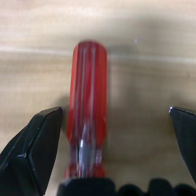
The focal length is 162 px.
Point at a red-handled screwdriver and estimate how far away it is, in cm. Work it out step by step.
Location: (86, 102)
Endpoints: (69, 109), (106, 110)
Apparent span = √((106 - 69)² + (110 - 109)²) = 37 px
Actual span ≈ 2.1 cm
Distance from the camera = focal length × actual span / apparent span = 162 × 2.1 / 37 = 9.2 cm
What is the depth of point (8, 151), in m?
0.062
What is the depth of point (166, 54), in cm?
12.0
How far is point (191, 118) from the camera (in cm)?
8.0
